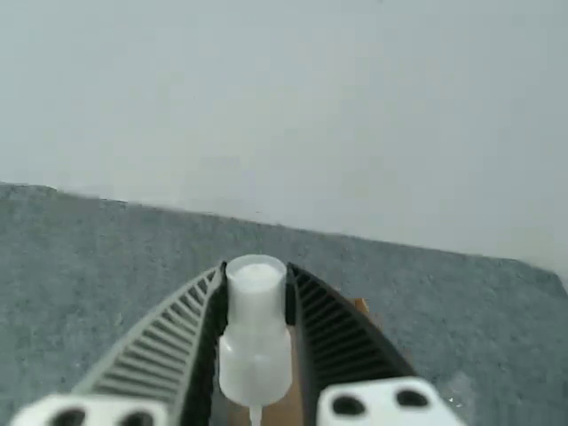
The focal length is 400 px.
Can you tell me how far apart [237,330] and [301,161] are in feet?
1.296

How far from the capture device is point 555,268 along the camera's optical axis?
670 mm

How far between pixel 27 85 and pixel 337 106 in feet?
1.076

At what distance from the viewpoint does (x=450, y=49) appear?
430 mm

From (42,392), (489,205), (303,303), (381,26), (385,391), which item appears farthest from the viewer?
(489,205)

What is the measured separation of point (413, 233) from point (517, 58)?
0.872ft

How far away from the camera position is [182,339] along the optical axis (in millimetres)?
92

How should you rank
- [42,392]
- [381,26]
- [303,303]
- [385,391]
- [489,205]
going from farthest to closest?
[489,205]
[381,26]
[42,392]
[303,303]
[385,391]

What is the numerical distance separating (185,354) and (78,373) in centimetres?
27.2

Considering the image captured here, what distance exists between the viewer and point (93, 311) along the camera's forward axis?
351 mm

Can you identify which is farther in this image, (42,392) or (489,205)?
(489,205)

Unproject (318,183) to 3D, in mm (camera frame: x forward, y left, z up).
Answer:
(529, -55, 35)

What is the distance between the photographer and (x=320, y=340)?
3.74 inches

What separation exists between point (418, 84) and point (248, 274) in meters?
0.400

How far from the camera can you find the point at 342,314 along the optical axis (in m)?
0.102

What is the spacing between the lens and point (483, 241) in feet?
2.050

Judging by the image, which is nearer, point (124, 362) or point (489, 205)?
point (124, 362)

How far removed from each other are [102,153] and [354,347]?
0.452 metres

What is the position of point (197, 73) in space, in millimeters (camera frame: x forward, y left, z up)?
(428, 83, 144)

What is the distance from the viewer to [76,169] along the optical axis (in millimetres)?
485

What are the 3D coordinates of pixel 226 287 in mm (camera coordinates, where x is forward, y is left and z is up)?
(127, 15, -24)

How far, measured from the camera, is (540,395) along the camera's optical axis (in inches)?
18.00

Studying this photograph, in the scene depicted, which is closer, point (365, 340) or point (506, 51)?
point (365, 340)
